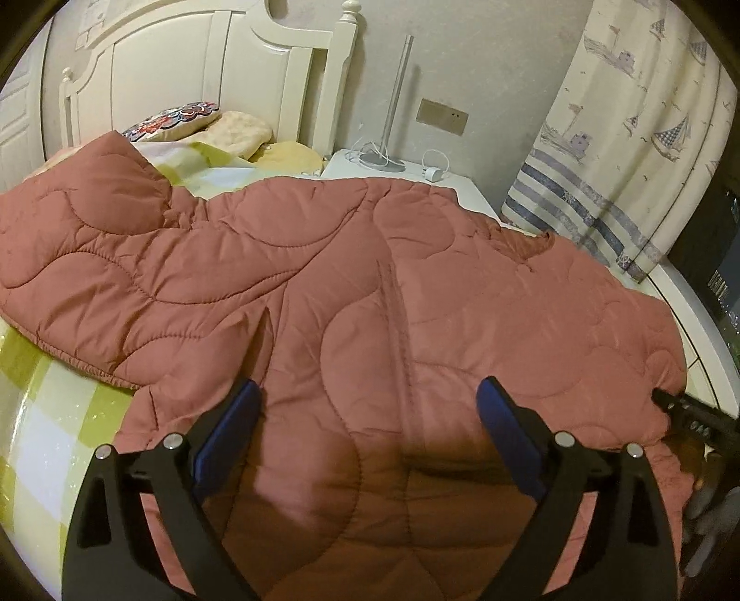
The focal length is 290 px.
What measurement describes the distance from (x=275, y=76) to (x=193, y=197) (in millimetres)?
734

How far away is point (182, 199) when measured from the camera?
19.3cm

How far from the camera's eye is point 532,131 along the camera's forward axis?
72.7 centimetres

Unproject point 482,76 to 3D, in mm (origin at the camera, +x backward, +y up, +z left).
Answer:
(-626, 707, -356)

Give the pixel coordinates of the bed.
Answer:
(42,416)

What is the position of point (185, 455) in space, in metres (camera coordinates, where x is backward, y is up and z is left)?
(-0.059, -0.042, 0.051)

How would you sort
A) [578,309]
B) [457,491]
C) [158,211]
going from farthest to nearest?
[578,309]
[158,211]
[457,491]

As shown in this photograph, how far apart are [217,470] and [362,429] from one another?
57 mm

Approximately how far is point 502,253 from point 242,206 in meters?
0.221

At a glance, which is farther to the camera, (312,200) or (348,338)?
(312,200)

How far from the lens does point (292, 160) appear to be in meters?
0.686

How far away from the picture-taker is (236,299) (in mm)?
148

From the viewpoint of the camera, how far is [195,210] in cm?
19.3

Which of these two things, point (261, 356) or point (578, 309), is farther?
point (578, 309)

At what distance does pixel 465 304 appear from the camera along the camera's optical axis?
0.564 feet

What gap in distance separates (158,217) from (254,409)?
6.60 inches

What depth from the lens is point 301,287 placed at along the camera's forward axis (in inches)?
6.38

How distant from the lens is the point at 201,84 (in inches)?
23.54

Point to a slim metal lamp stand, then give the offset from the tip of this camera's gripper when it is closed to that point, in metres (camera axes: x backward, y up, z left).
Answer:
(393,102), offset (-0.586, 0.650, -0.078)
